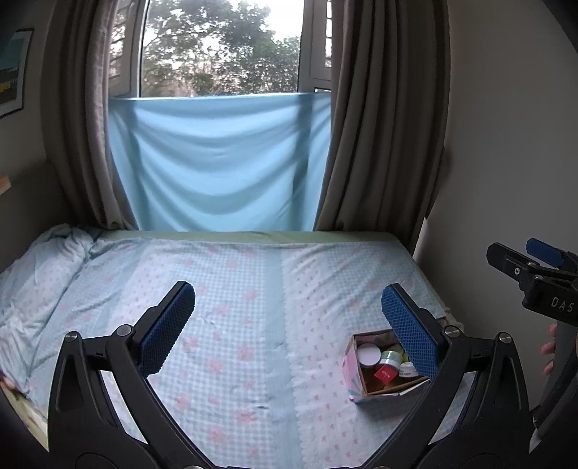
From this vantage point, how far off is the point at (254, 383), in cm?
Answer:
44.7 centimeters
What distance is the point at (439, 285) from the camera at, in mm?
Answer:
845 millimeters
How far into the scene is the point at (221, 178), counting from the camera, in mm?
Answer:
1011 millimeters
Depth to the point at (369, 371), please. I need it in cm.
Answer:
45.9 centimeters
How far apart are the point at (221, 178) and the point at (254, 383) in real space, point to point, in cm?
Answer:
86.9 centimeters
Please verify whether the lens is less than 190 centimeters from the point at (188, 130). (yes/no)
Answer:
yes
